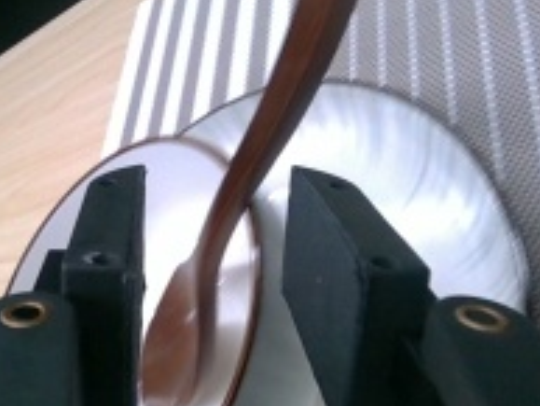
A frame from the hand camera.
the fork at 264,147 depth estimate	0.118 metres
pixel 317,278 depth estimate	0.094 metres
pixel 521,303 depth estimate	0.165 metres
pixel 219,43 depth estimate	0.329 metres
pixel 513,147 depth estimate	0.207 metres
pixel 71,37 depth estimate	0.455 metres
